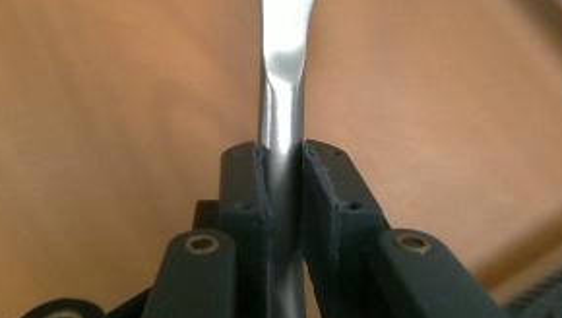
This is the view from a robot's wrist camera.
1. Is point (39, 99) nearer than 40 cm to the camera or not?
yes
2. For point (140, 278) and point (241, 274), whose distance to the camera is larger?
point (140, 278)
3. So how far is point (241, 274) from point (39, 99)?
12.1 cm
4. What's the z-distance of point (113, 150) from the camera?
14.8 cm
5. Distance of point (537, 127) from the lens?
14.5 cm
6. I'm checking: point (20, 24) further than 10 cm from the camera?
yes
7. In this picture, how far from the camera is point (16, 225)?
14.7 cm
